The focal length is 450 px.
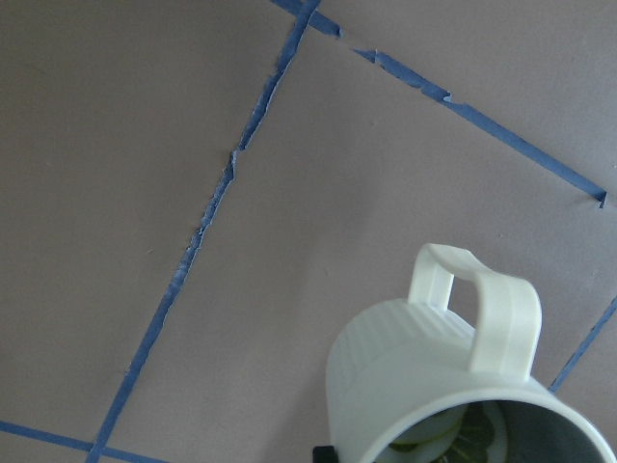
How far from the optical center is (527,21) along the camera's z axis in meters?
0.333

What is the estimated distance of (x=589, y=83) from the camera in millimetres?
359

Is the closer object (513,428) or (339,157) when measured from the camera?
(513,428)

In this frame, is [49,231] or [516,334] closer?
[516,334]

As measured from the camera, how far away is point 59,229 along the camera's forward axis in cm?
32.2

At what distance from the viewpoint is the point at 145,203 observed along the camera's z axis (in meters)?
0.327

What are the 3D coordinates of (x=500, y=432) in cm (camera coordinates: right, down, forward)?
(7.1, 7.3, 16.5)

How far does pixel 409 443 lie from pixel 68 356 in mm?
296

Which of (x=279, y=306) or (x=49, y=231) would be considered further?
(x=279, y=306)

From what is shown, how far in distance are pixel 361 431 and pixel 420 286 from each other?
9.6cm

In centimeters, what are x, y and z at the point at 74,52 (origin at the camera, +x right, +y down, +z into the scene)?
(-15.1, -11.7, 28.7)

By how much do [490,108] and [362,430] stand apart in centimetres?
29.4

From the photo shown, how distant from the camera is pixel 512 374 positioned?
13.8cm

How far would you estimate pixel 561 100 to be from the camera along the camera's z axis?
1.180 feet

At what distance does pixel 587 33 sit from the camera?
34.5cm

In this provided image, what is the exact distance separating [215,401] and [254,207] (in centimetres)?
18.0

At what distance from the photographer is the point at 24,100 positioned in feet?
0.954

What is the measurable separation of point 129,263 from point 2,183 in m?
0.099

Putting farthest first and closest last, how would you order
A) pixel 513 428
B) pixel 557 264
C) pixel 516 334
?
pixel 557 264
pixel 513 428
pixel 516 334

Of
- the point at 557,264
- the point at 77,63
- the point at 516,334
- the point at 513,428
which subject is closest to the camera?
the point at 516,334

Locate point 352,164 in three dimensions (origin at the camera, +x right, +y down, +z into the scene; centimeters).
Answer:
(3.3, -5.4, 34.6)

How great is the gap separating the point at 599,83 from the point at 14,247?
46.6 centimetres

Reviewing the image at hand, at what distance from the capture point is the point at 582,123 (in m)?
0.370
